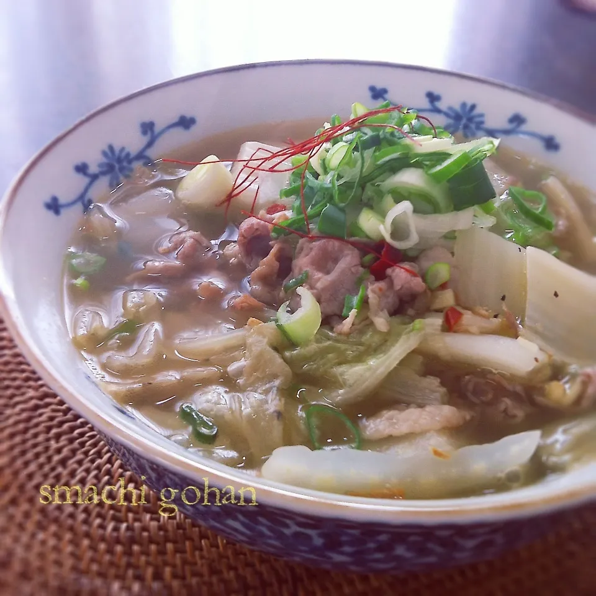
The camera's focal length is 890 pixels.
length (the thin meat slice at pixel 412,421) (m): 0.026
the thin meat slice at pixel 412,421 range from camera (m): 0.205
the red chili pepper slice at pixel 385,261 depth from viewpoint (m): 0.229
